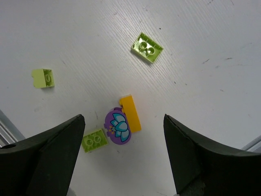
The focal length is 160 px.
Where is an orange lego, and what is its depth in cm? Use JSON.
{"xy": [130, 114], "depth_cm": 27.6}
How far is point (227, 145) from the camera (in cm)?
31.9
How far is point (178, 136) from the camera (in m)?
0.104
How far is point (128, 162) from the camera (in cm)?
32.2
